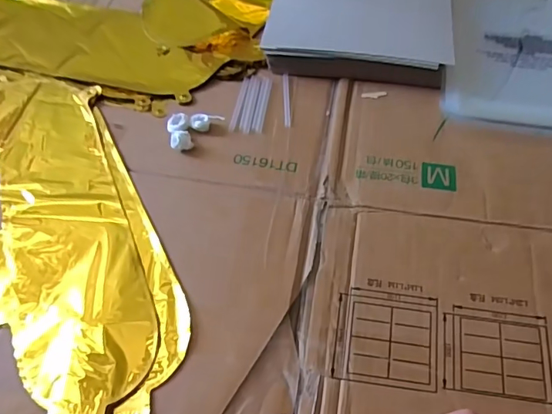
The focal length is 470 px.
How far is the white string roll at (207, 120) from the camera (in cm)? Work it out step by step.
Endpoints: (191, 116), (224, 120)
Physical size ≈ 3.5 cm
Apparent size = √((224 - 191)² + (120 - 116)²) = 33 px
Depth = focal length · physical size / apparent size = 470 · 3.5 / 33 = 49.8 cm
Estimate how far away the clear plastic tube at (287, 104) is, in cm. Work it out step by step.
Endpoints: (285, 74), (288, 127)
Physical size ≈ 5.8 cm
Apparent size = √((288 - 285)² + (127 - 74)²) = 53 px
Depth = focal length · physical size / apparent size = 470 · 5.8 / 53 = 51.4 cm
